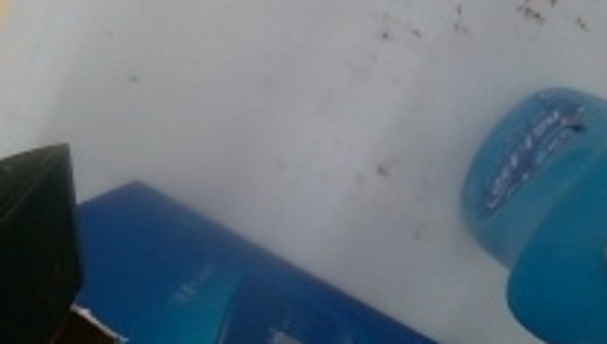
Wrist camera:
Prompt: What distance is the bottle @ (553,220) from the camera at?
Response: About 21 cm from the camera.

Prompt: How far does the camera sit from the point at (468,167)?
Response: The point at (468,167) sits about 37 cm away.

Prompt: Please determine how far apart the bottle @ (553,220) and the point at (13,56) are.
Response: Roughly 34 cm.

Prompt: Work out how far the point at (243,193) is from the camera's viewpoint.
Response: I'd say 39 cm.

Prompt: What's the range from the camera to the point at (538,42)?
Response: 35 cm, roughly.

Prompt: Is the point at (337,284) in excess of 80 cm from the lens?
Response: No.

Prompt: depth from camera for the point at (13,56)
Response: 39 cm or so.

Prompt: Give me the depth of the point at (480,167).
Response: Its depth is about 34 cm.

